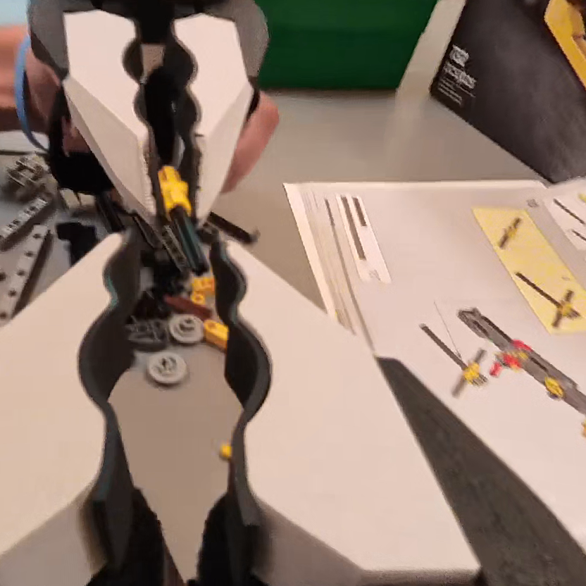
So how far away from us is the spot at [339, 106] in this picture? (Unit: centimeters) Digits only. 50.1
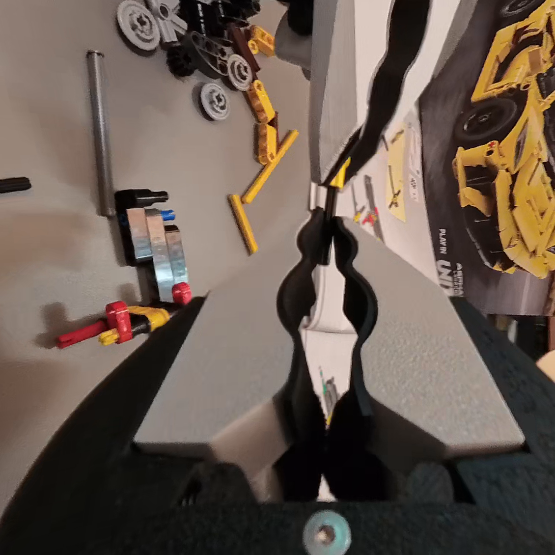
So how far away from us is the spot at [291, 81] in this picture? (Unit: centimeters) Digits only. 26.3
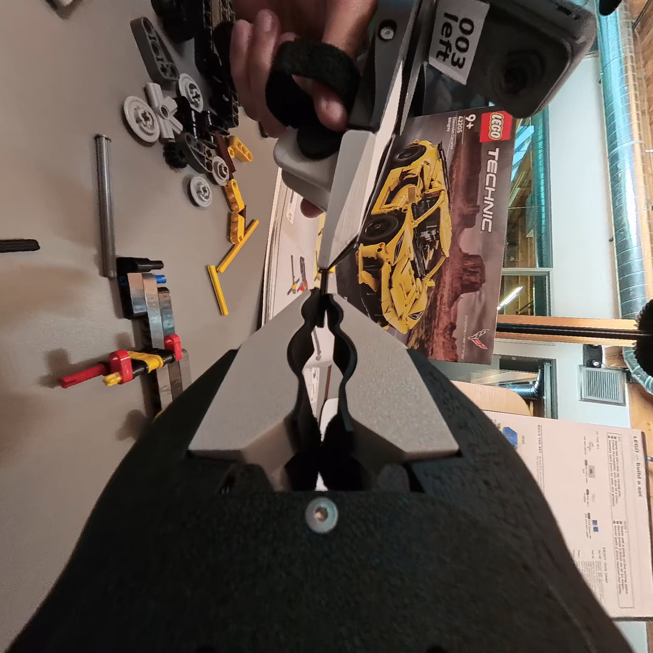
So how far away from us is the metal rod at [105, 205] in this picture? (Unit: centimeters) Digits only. 12.8
